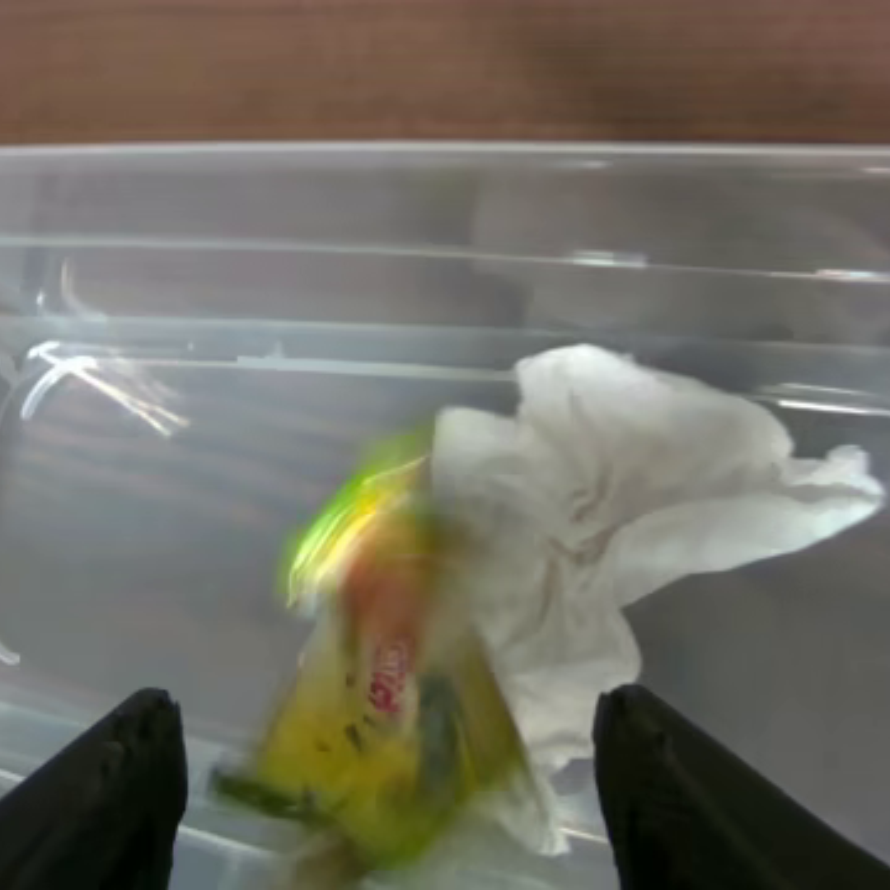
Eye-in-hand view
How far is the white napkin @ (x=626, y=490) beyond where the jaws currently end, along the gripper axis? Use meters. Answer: 0.092m
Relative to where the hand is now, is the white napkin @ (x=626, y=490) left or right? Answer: right
